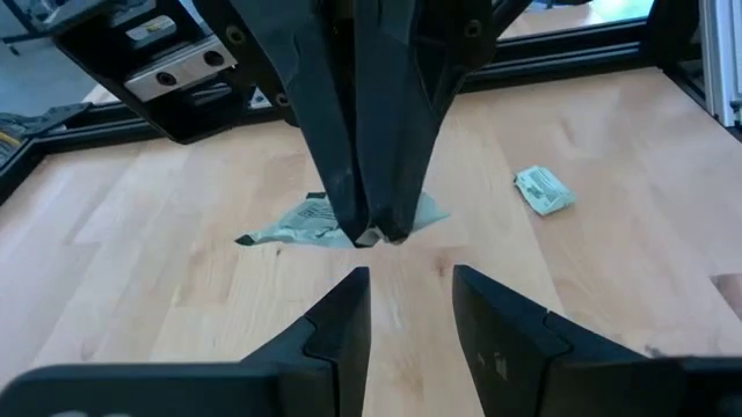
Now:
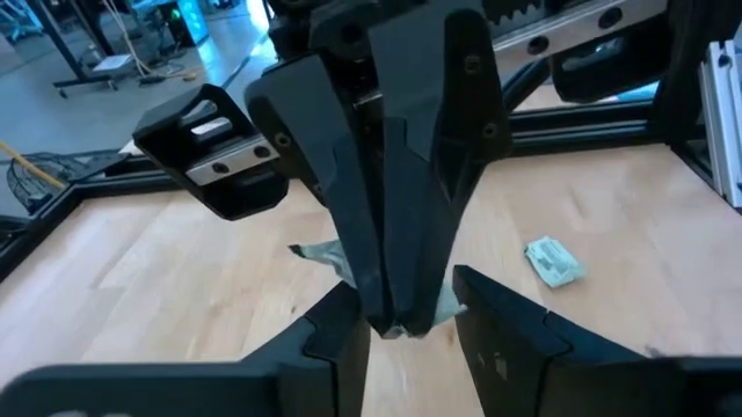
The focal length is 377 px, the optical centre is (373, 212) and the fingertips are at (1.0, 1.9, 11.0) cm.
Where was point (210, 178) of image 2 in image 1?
[155, 92]
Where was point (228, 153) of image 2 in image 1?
[174, 60]
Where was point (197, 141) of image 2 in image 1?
[135, 48]
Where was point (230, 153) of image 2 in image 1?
[175, 60]
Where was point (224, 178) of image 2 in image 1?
[171, 93]
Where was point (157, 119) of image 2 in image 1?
[79, 10]
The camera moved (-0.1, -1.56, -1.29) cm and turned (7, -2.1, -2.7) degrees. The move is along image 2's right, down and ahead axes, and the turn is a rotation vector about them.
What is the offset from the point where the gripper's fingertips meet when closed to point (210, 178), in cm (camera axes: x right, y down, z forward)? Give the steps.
In image 1: (155, 92)
Lens distortion: small
Without the rotation = (155, 92) rotated by (-7, 2.1, 2.7) degrees = (184, 134)
Shift in y = 134 − 178 = -44 px
Pixels from centre = 134 − 212 = -78 px
Depth = (focal length × move down − pixels from centre × move ahead) / shift = (377 × (-1.56) − (-78) × (-1.29)) / (-44) = (-588.12 − 100.62) / (-44) = -688.74 / (-44) = 15.7 cm
Right of the camera = (x − centre x) × depth / focal length = (210 − 373) × 15.7 / 377 = -6.8 cm
Down from the camera = (y − centre y) × depth / focal length = (178 − 212) × 15.7 / 377 = -1.4 cm
From the fingertips = (right, down, depth) − fingertips = (-6.8, -1.4, 15.7) − (1.0, 1.9, 11.0) = (-7.8, -3.3, 4.7) cm
Would closing now pinch that exact spot? no
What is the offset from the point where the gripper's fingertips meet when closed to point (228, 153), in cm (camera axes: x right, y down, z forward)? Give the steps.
In image 1: (174, 60)
Lens distortion: small
Without the rotation = (174, 60) rotated by (-7, 2.1, 2.7) degrees = (205, 105)
Shift in y = 105 − 153 = -48 px
Pixels from centre = 105 − 212 = -107 px
Depth = (focal length × move down − pixels from centre × move ahead) / shift = (377 × (-1.56) − (-107) × (-1.29)) / (-48) = (-588.12 − 138.03) / (-48) = -726.15 / (-48) = 15.1 cm
Right of the camera = (x − centre x) × depth / focal length = (228 − 373) × 15.1 / 377 = -5.8 cm
Down from the camera = (y − centre y) × depth / focal length = (153 − 212) × 15.1 / 377 = -2.4 cm
From the fingertips = (right, down, depth) − fingertips = (-5.8, -2.4, 15.1) − (1.0, 1.9, 11.0) = (-6.8, -4.3, 4.1) cm
Would closing now pinch that exact spot? no
